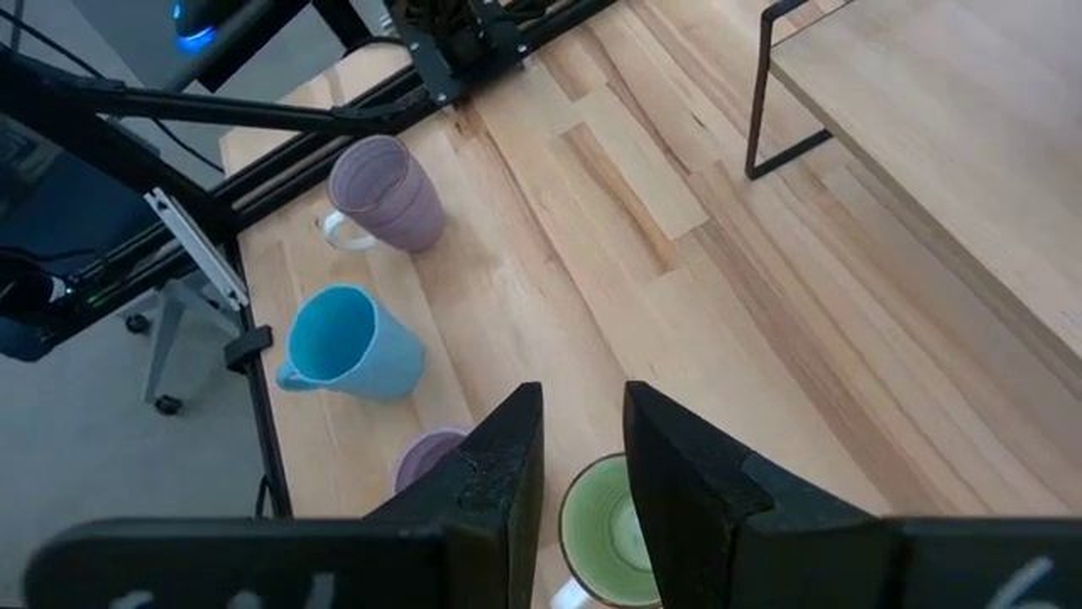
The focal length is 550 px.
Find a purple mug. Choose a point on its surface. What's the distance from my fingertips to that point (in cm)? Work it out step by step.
Where the fingertips would meet: pixel (589, 401), depth ≈ 10.9 cm
Purple mug: pixel (381, 192), depth ≈ 52.6 cm
Ahead = object depth - fingertip depth = 52.6 - 10.9 = 41.7 cm
Right of the fingertips ≈ -15.9 cm
Down from the fingertips ≈ -13.0 cm
Distance = √(ahead² + right² + down²) = √(41.7² + (-15.9)² + (-13.0)²) = 46.5 cm
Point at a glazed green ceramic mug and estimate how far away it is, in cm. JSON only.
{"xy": [602, 543], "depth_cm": 39.0}
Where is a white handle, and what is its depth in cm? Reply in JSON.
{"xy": [359, 244], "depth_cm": 56.2}
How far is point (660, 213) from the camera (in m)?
0.52
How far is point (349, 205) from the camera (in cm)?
50.4
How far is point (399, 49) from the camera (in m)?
0.72
